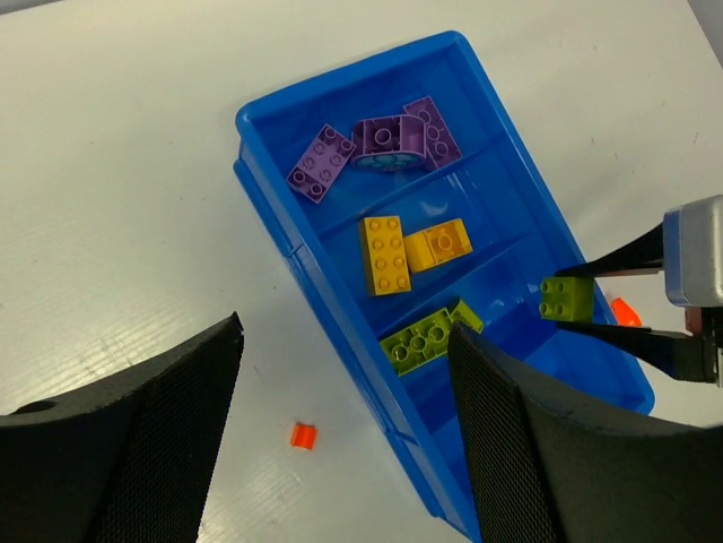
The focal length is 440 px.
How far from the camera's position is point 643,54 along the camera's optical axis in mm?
549

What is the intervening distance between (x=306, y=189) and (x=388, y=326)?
12.6cm

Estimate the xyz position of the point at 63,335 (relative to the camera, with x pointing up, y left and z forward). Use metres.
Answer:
(-0.042, 0.202, 0.298)

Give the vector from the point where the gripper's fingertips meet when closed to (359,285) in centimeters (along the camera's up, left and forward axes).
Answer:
(0.8, -0.6, 22.3)

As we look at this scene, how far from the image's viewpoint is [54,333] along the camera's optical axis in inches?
11.67

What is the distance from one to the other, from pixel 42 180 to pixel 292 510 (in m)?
0.300

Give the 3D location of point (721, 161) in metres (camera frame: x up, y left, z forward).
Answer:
(0.148, -0.473, 0.572)

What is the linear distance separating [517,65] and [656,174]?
221 millimetres

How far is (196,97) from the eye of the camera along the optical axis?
35.2 centimetres

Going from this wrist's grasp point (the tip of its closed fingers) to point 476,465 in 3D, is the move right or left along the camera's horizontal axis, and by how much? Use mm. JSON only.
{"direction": "right", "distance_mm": 36}

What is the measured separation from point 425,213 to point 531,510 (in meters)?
0.342

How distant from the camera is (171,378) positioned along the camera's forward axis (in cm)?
9.7

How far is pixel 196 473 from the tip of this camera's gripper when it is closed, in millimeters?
62

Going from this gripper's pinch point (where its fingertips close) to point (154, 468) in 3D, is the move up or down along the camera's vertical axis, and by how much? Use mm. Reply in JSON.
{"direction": "down", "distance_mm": 22}

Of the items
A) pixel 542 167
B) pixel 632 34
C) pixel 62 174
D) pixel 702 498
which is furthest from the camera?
pixel 632 34

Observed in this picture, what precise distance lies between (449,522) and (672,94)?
57.7 cm

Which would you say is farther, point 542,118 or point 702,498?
point 542,118

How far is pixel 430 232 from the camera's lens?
0.382 m

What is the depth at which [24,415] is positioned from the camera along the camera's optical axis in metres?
0.069

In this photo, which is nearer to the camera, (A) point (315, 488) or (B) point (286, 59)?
(A) point (315, 488)

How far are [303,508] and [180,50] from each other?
373 mm

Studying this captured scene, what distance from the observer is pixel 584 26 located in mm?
520

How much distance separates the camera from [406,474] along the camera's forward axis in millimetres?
367

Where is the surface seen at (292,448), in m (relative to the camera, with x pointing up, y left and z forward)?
(-0.134, 0.052, 0.339)

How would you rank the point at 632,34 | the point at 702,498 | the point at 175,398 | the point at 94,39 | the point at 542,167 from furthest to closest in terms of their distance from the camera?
the point at 632,34 → the point at 542,167 → the point at 94,39 → the point at 175,398 → the point at 702,498

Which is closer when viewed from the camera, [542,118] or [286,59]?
[286,59]

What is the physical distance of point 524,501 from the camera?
80 millimetres
